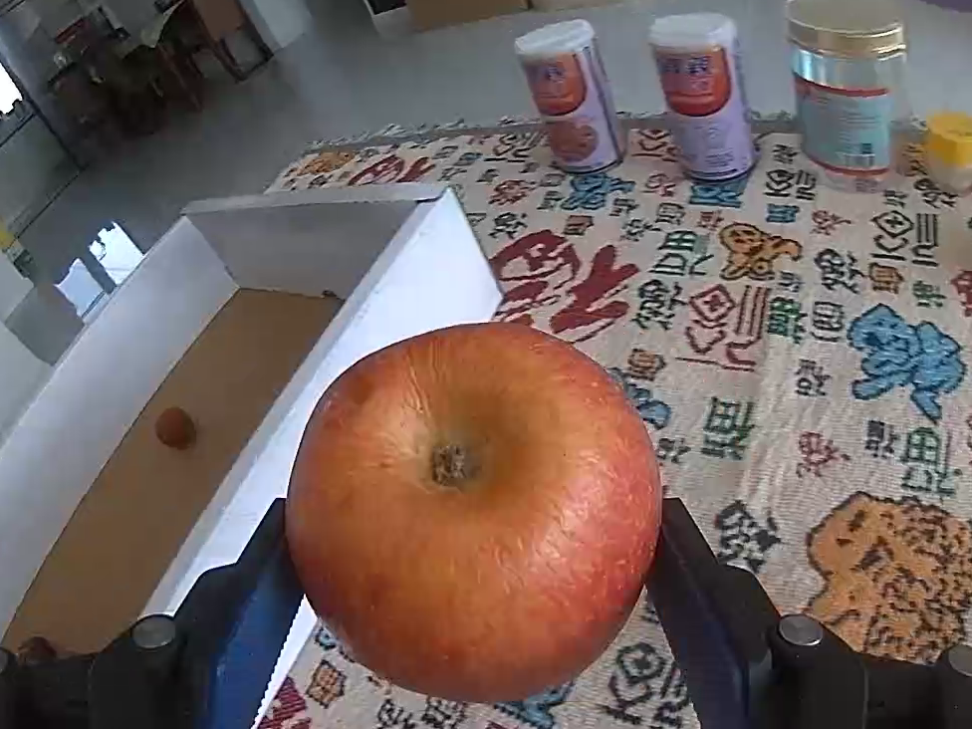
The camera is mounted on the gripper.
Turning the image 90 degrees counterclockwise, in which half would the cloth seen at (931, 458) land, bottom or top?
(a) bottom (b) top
(b) top
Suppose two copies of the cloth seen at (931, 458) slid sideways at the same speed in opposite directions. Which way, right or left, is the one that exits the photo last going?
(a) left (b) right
(a) left
